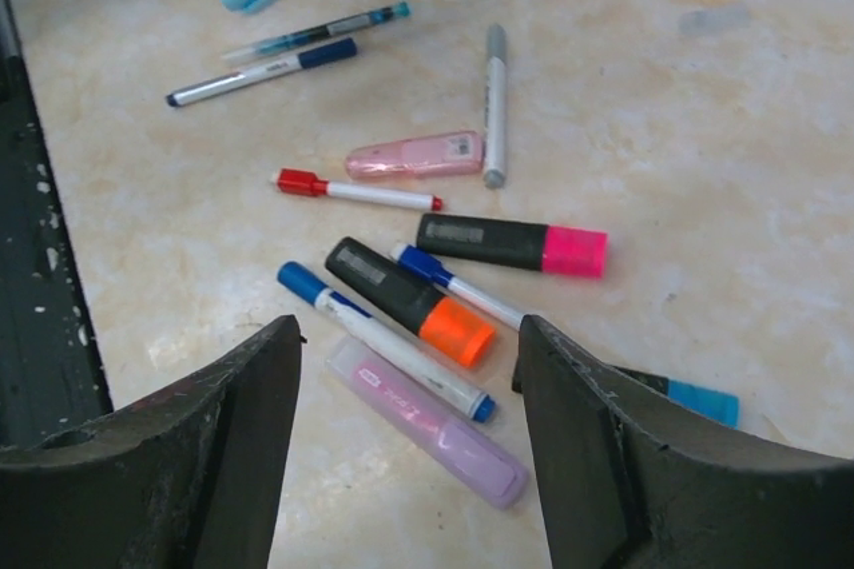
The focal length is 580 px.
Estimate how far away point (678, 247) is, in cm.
31.9
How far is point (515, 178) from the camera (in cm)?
35.2
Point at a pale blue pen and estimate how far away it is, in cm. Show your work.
Pixel: (269, 47)
Edges: (223, 59), (409, 9)
Size in pixels = sqrt((409 - 223)**2 + (59 - 9)**2) = 193 px
Actual size ~ 14.2 cm
Distance = focal length * actual size / size in pixels = 580 * 14.2 / 193 = 42.7 cm
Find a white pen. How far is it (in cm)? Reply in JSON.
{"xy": [497, 40], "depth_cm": 38.6}
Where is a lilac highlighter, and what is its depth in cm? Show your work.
Pixel: (473, 458)
Edges: (334, 351), (520, 494)
Size in pixels = sqrt((520 - 334)**2 + (494 - 351)**2) = 235 px
Actual size ~ 11.8 cm
Distance = focal length * actual size / size in pixels = 580 * 11.8 / 235 = 29.1 cm
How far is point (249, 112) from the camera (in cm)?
40.6
